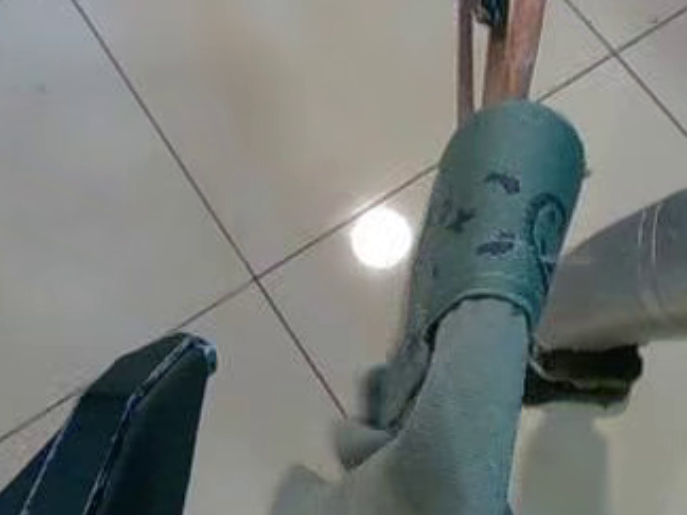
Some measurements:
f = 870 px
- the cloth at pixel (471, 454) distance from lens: 11.2 centimetres
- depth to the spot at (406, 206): 103.0 centimetres
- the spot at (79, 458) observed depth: 8.1 centimetres
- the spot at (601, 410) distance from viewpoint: 96.1 centimetres
